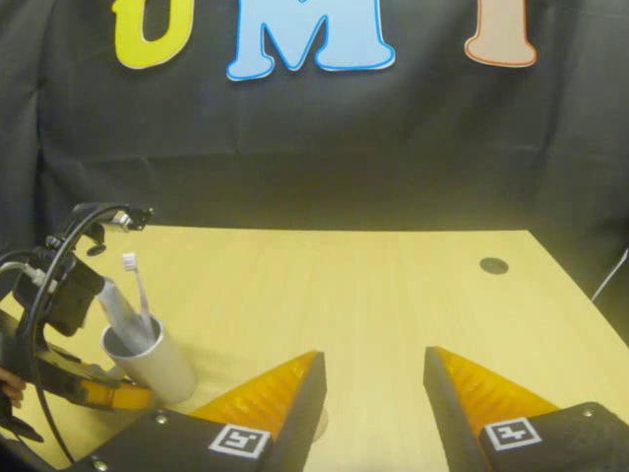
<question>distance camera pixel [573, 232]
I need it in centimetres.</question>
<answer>51.0 centimetres from the camera.</answer>
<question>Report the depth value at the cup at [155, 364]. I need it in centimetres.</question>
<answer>Estimated at 23.5 centimetres.</answer>
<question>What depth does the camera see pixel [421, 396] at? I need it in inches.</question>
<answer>That's 9.9 inches.</answer>
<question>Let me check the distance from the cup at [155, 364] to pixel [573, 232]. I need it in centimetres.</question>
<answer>Looks like 75.9 centimetres.</answer>
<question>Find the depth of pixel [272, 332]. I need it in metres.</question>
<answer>Somewhere near 0.353 metres.</answer>
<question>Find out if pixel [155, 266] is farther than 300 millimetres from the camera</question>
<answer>yes</answer>
